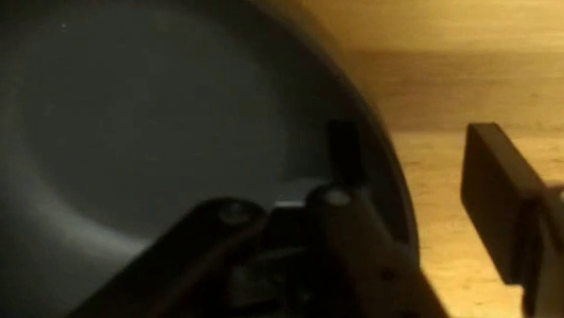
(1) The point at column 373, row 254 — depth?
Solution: 10.3 cm
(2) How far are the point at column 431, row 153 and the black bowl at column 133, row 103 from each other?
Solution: 9.8 cm
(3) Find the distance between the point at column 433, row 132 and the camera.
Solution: 21.9 cm
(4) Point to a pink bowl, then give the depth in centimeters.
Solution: I don't see the pink bowl anywhere in the frame.
